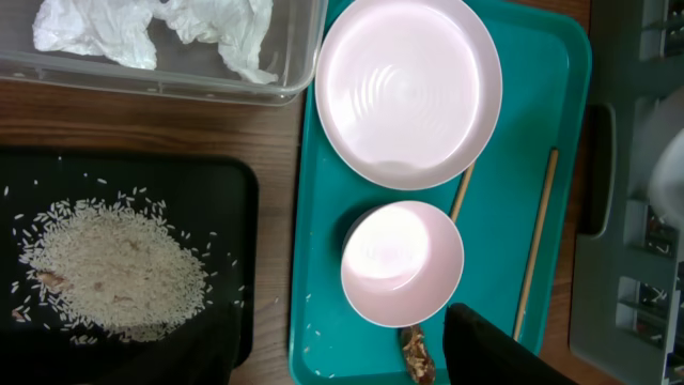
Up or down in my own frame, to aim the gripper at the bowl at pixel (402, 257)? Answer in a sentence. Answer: For pointing at the bowl at pixel (402, 257), the required vertical shift in the gripper's frame is down.
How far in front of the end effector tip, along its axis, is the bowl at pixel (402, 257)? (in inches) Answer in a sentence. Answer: Along the gripper's pointing direction, the bowl at pixel (402, 257) lies ahead of the fingertips by 8.8 in.
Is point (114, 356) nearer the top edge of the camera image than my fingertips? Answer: No.
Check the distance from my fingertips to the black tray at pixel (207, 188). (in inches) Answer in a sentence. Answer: Right now, the black tray at pixel (207, 188) is 9.8 in from the gripper tips.
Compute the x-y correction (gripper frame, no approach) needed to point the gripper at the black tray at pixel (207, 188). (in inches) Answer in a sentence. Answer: In the tool frame, pointing the fingers straight at the black tray at pixel (207, 188) calls for a shift of 4.7 in left and 2.4 in down.
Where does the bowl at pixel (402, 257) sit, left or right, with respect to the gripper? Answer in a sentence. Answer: The lateral correction needed for the bowl at pixel (402, 257) is to the right.
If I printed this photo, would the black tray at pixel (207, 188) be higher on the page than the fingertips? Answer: Yes.
